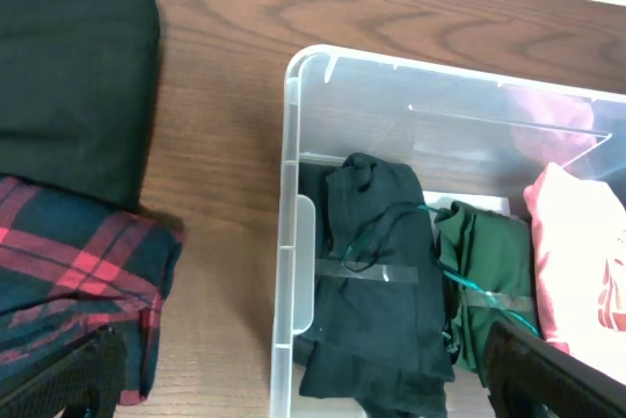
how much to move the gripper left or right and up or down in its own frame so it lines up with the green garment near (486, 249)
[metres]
right 0.154, down 0.091
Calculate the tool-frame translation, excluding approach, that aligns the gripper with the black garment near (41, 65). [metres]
left 0.204, up 0.044
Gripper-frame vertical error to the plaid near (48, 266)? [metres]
down 0.075
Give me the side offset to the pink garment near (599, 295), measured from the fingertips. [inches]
right 9.7
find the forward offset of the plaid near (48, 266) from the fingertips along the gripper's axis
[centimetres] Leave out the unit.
14.0
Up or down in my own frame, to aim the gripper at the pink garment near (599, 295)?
down
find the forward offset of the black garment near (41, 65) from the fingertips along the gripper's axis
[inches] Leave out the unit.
9.7
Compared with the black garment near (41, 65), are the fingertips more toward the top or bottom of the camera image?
Bottom.
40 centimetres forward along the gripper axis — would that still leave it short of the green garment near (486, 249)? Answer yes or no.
No.
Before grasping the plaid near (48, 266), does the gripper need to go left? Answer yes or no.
Yes.
